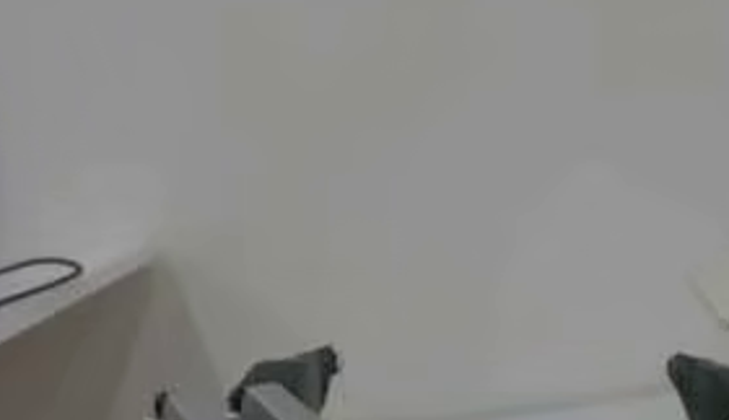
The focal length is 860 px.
**Not the pixel distance, the real one: how far is point (297, 112) from point (478, 392)? (Unit: m) Digits only.**
0.294

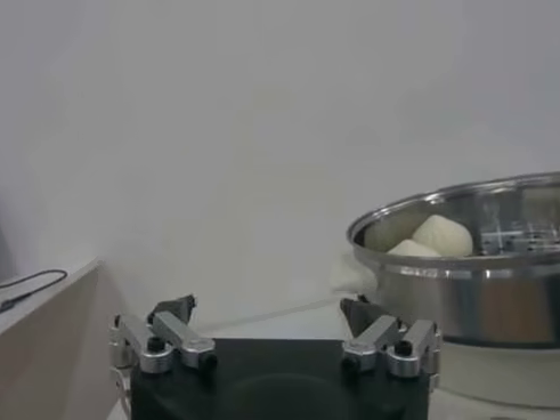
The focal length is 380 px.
**Not the pixel distance, the real one: how far is point (486, 175) from point (545, 29)? (Unit: m) Digits only.**
0.266

